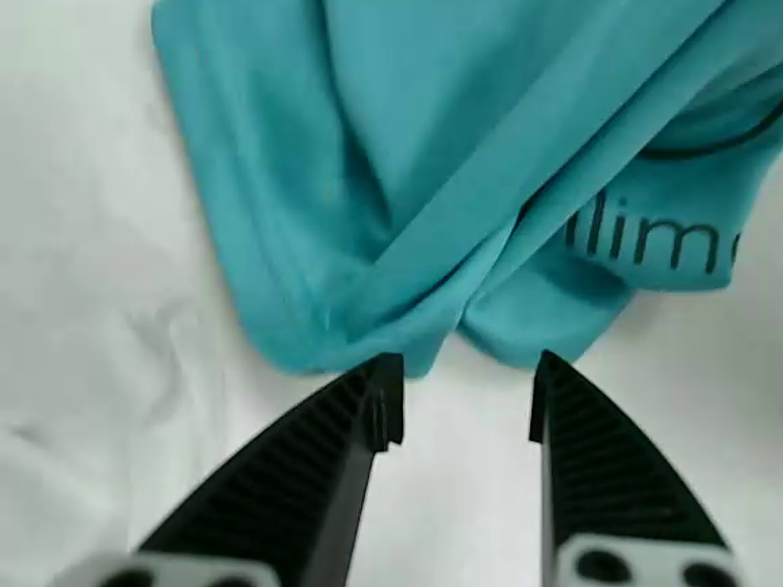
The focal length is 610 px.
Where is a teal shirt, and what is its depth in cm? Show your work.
Pixel: (445, 139)
Edge pixels: (192, 170), (768, 170)
Size in the image = 768 − 192 = 576 px
Actual size ≈ 17.4 cm
Distance from the camera = focal length × actual size / size in the image = 610 × 17.4 / 576 = 18.4 cm
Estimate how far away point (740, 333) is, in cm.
19.1
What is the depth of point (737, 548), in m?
0.20
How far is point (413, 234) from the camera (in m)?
0.17
